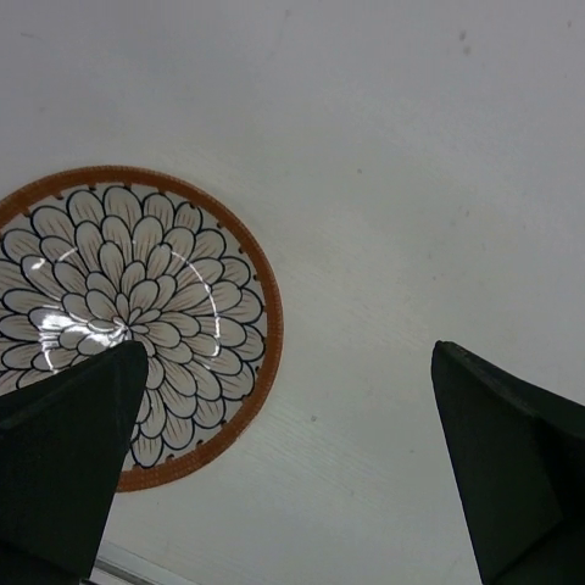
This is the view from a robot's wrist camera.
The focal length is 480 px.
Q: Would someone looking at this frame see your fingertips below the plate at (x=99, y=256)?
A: Yes.
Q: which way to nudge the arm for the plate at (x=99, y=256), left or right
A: Left.
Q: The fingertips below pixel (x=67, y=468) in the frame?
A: No.
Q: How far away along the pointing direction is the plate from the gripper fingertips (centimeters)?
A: 13 centimeters.
